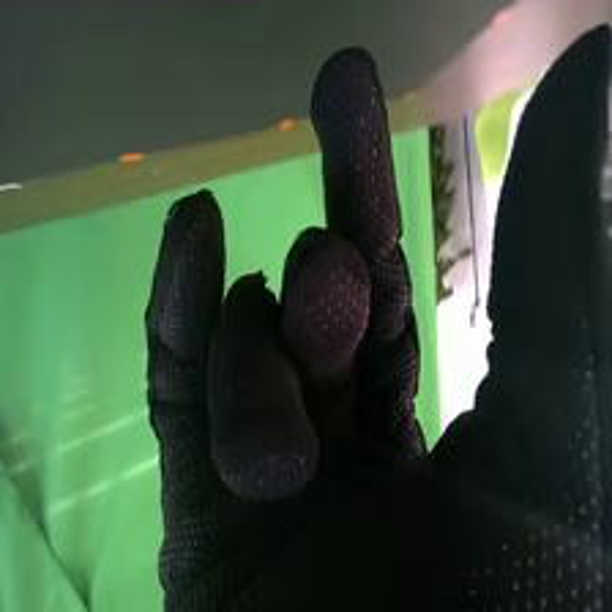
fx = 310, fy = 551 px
depth at the surface at (405, 157) (cm)	143
distance camera to the surface at (151, 484) (cm)	116
the surface at (132, 225) distance from viewpoint (cm)	113
distance camera to the surface at (36, 296) (cm)	105
the surface at (132, 225) / the surface at (28, 457) distance (cm)	55
camera range to the surface at (47, 504) (cm)	106
depth of the surface at (148, 471) (cm)	116
depth of the surface at (28, 457) (cm)	104
